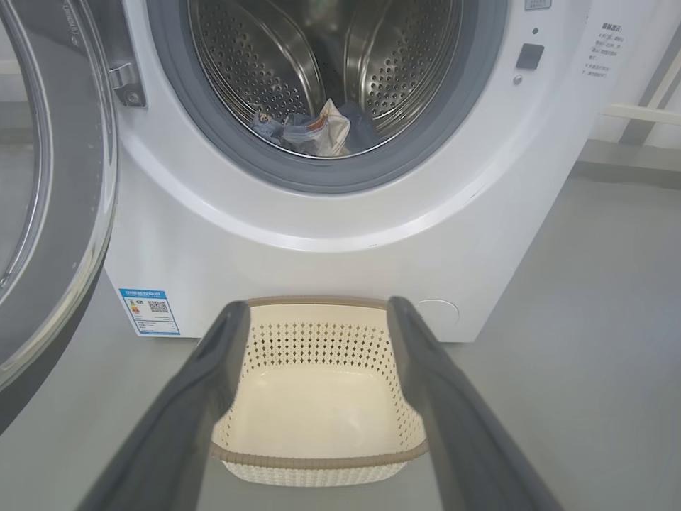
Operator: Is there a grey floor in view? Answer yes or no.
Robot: Yes
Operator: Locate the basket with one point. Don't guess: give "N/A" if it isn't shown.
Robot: column 314, row 341
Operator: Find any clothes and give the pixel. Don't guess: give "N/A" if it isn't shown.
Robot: column 314, row 128
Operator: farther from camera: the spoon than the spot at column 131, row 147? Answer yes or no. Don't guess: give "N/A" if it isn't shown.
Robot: N/A
